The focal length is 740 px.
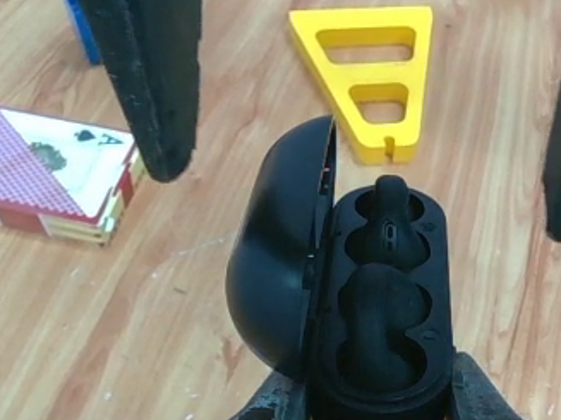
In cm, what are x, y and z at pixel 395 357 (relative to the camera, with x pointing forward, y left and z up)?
(11.8, -1.9, -2.4)

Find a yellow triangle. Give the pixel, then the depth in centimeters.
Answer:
(369, 74), 46.7 centimeters

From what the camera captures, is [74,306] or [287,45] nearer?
[74,306]

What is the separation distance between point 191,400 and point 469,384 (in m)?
0.26

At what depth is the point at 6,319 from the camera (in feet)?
1.27

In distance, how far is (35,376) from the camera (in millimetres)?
367

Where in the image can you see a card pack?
[38, 172]

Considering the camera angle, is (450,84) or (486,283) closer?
(486,283)

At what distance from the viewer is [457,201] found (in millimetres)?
424

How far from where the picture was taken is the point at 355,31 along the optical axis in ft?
1.63

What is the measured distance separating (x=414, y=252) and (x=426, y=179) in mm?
302

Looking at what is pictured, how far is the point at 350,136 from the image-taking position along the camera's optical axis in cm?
44.6

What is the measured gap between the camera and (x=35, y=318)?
1.270 ft

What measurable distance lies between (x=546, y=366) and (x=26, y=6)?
40.9 cm

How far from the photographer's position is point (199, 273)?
0.40 metres

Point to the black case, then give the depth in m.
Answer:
(369, 376), 0.113 m

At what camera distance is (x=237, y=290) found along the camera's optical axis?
0.378 ft

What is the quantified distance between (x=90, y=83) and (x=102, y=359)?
0.635ft

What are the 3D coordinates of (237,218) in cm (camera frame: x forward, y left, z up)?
(42.2, 2.2, -0.5)

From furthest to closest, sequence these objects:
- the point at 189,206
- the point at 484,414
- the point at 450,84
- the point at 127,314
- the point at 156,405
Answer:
the point at 450,84 > the point at 189,206 > the point at 127,314 > the point at 156,405 > the point at 484,414
